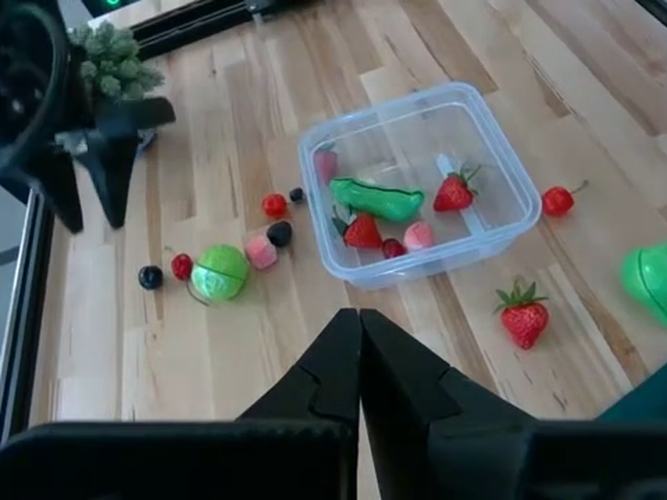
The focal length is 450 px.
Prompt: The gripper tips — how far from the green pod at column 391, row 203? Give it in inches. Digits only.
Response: 12.2

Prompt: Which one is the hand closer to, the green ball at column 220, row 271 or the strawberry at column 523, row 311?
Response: strawberry

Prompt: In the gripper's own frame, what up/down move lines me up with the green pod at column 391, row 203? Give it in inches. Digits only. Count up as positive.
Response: -1.6

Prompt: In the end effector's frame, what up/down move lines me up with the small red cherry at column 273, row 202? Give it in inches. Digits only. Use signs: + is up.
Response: -2.0

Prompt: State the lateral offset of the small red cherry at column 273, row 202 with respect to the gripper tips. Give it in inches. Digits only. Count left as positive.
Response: 2.5

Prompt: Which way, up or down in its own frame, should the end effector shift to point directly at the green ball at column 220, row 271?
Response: down

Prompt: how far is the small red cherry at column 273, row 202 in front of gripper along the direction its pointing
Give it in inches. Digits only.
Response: 13.8

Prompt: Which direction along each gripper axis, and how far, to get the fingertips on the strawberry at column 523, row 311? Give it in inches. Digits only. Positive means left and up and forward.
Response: [-5.3, -3.8, 7.9]

